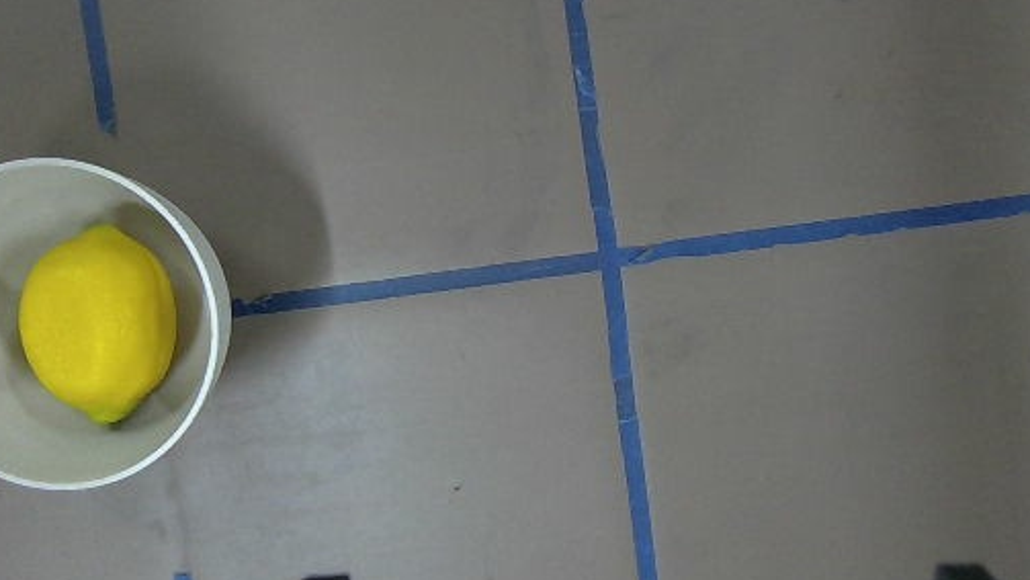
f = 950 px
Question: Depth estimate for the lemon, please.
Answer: roughly 43.5 cm

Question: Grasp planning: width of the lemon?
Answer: roughly 7.8 cm

